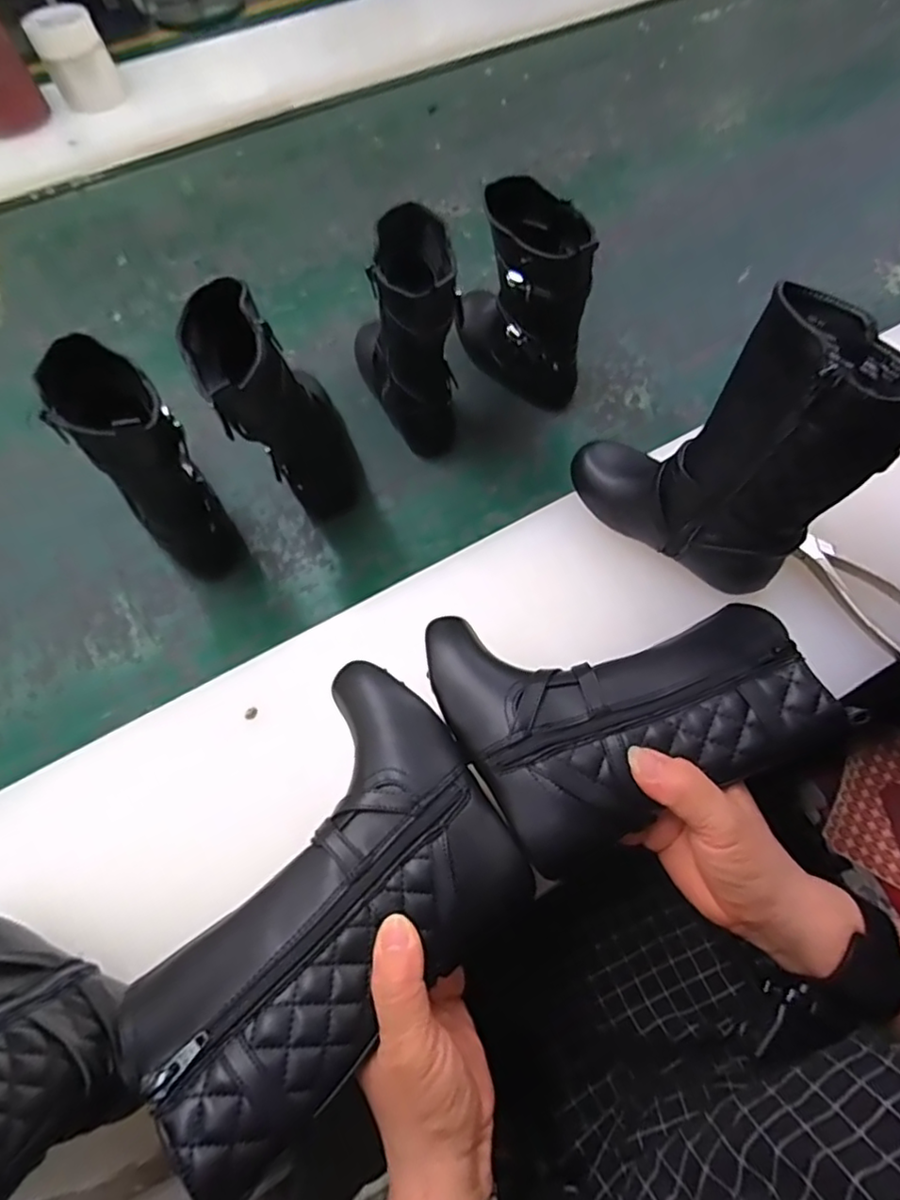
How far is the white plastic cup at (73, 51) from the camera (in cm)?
87.5
